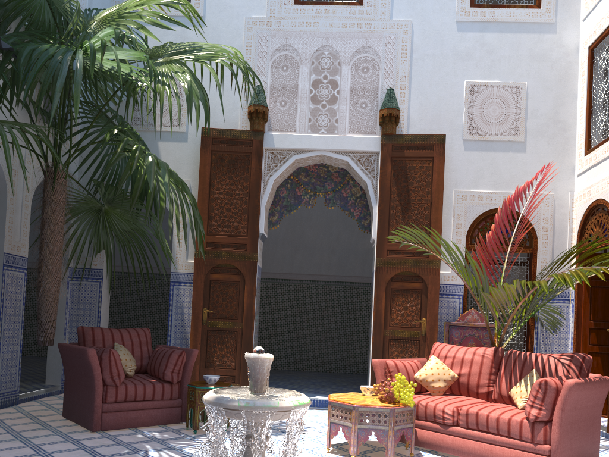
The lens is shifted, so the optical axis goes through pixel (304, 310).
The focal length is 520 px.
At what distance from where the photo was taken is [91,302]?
492 cm

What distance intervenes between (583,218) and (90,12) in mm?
4560

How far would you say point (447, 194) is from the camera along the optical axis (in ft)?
15.7

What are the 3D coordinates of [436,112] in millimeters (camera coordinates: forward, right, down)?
(4813, 1217, -1835)

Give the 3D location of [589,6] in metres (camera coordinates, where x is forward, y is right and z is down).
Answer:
(4.60, 2.52, -2.69)

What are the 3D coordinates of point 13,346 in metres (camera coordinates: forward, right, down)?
(4.09, -2.28, 0.28)

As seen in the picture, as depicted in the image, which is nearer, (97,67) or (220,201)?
(97,67)

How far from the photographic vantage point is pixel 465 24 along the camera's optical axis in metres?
4.82

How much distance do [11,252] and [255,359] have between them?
300 cm

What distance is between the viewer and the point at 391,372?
11.5 feet

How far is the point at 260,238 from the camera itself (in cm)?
488

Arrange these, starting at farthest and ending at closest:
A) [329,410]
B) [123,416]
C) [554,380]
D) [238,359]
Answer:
[238,359]
[123,416]
[329,410]
[554,380]

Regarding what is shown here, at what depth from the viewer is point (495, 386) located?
3.38 metres

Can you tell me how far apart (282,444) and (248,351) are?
272cm

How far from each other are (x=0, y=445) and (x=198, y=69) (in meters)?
3.71

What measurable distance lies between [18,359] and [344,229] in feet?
15.5

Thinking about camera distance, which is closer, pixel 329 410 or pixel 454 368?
pixel 329 410

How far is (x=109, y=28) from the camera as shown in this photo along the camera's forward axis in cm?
287

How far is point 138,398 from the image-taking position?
3.49 metres

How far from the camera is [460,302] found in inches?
187

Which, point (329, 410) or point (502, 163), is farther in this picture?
point (502, 163)

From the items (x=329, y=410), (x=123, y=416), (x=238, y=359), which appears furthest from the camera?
(x=238, y=359)

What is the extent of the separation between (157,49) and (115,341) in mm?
2147
